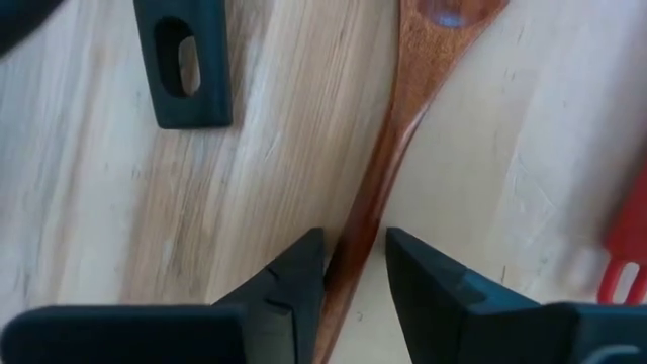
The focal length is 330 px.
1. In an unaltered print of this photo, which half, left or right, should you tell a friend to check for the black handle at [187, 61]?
left
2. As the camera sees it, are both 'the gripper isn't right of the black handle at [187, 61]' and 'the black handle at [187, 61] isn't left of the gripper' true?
no
